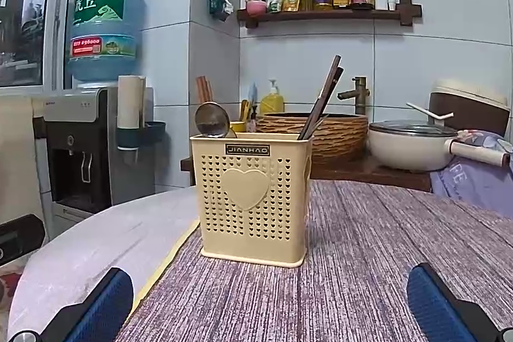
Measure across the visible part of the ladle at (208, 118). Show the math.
Real size ≈ 4.5 cm
Endpoints: (194, 119), (229, 118)
Size in pixels = √((229 − 194)² + (119 − 118)²) = 35 px
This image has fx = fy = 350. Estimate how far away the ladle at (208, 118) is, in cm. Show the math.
Distance = focal length × real size ÷ size in pixels = 350 × 4.5 ÷ 35 = 45.0 cm
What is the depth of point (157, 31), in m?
1.168
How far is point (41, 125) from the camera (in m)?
1.066
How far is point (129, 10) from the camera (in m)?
1.051
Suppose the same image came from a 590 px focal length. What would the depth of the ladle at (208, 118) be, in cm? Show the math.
Distance = focal length × real size ÷ size in pixels = 590 × 4.5 ÷ 35 = 75.9 cm
